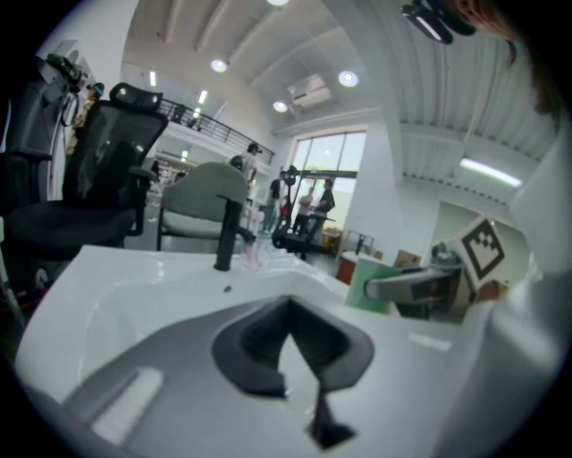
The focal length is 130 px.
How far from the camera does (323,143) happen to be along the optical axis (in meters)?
4.837

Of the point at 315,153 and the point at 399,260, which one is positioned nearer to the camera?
the point at 399,260

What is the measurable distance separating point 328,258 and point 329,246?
446 mm

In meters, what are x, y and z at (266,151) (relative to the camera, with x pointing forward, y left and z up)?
(5.803, 0.933, 3.662)

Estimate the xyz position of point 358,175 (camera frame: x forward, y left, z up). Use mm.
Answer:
(3737, -2247, 1663)

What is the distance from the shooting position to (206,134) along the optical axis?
12.719 feet

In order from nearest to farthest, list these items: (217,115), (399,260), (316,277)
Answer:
(316,277)
(399,260)
(217,115)

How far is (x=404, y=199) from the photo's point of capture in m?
2.898

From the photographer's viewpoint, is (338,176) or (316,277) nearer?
(316,277)

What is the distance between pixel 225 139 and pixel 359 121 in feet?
16.401

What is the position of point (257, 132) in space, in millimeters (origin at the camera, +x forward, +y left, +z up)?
(5171, 1276, 4286)

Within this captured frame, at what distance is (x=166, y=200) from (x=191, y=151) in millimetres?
5365

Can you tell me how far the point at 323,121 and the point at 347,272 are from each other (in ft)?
17.901

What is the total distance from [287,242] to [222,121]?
18.853 ft

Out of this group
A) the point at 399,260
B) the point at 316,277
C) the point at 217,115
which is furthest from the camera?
the point at 217,115

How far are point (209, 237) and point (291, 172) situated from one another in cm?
98.0

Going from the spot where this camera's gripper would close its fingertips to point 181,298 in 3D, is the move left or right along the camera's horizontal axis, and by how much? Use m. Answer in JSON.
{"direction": "left", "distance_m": 0.197}

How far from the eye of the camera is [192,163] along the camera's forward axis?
4176 mm

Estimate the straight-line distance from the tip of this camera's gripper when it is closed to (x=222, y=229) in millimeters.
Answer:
274

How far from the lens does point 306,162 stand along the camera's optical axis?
526.8 cm

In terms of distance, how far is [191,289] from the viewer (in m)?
0.222

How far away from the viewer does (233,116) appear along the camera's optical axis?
4.259m

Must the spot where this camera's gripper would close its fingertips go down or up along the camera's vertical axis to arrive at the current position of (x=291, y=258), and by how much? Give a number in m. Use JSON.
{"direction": "down", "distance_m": 0.076}

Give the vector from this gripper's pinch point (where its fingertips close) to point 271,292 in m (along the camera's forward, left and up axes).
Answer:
(0.242, 0.051, -0.124)

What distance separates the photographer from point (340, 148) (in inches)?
172.04

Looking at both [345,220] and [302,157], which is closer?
[345,220]

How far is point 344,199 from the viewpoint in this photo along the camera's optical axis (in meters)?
4.182
